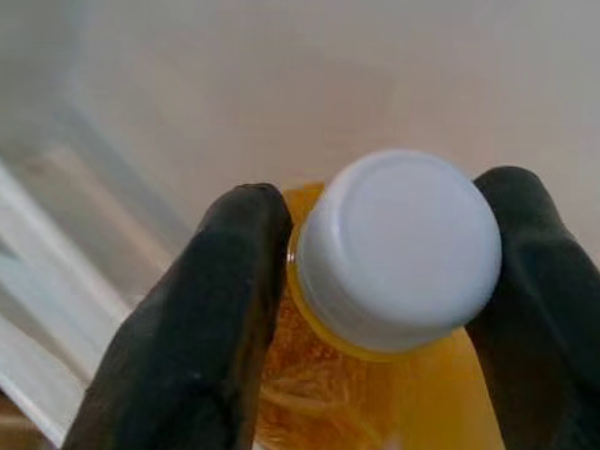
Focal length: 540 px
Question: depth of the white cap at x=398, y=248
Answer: 73 millimeters.

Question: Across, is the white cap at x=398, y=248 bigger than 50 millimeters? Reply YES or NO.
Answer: NO.

